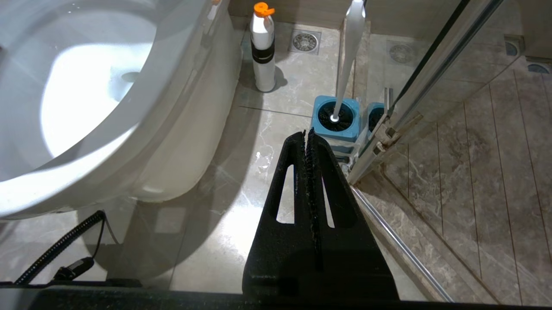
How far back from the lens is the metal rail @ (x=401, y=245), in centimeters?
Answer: 57.9
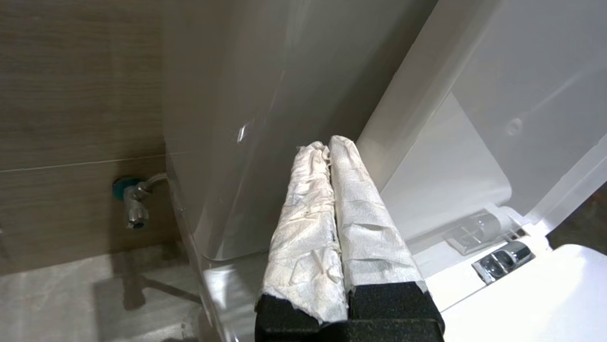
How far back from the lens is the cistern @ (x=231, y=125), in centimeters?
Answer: 17.0
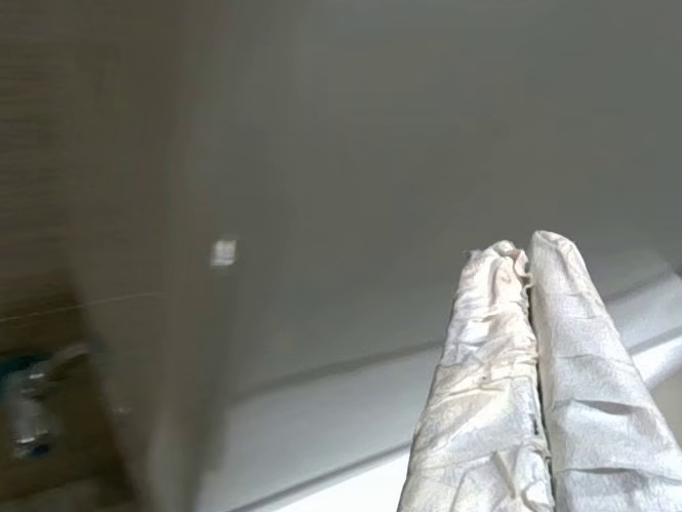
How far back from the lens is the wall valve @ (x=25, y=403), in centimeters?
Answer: 53.7
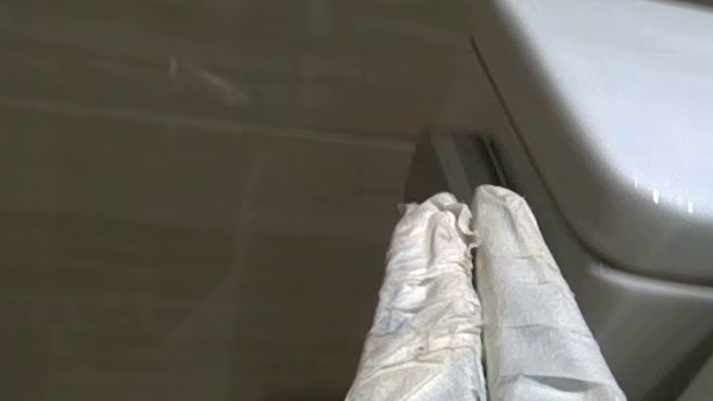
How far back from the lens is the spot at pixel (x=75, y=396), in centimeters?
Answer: 63.7
